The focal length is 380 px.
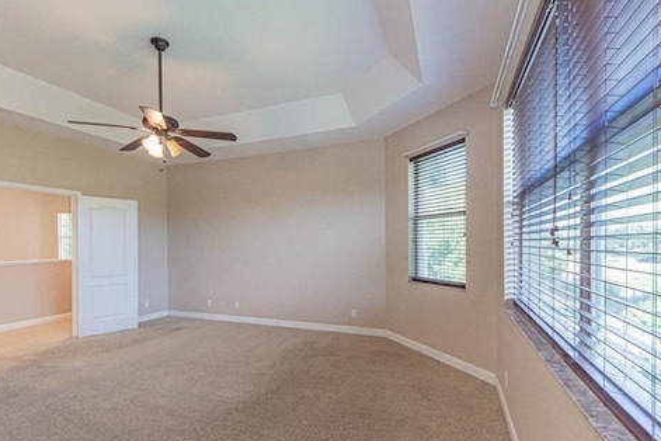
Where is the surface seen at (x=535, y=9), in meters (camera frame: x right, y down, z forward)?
(1.15, -1.19, 2.15)

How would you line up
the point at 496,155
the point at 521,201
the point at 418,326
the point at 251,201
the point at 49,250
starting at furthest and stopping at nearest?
the point at 49,250
the point at 251,201
the point at 418,326
the point at 496,155
the point at 521,201

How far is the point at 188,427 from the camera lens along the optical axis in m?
2.67

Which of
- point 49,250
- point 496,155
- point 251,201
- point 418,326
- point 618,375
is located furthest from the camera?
point 49,250

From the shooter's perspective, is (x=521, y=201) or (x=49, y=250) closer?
(x=521, y=201)

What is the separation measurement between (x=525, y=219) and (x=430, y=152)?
1.92m

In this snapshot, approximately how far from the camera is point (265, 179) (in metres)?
5.96

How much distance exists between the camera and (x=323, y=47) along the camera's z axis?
11.2 feet

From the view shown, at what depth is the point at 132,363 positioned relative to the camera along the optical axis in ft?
13.4

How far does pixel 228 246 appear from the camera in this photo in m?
6.23

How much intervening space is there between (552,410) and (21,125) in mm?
5818

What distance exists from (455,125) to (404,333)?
2553mm

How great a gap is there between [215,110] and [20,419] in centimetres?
380

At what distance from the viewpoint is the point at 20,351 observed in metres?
4.48

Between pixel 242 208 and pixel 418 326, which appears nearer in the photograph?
pixel 418 326

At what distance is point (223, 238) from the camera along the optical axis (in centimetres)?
627

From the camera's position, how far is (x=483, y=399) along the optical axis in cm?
313

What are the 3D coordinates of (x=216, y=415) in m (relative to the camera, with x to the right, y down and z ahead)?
(-0.88, 1.49, 2.86)

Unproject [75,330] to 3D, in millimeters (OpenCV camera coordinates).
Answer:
(-3602, 1547, 5168)

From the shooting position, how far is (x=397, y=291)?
488cm

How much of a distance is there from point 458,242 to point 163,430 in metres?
3.17

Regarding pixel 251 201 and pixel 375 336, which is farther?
pixel 251 201

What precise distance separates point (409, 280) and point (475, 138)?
1.88 meters
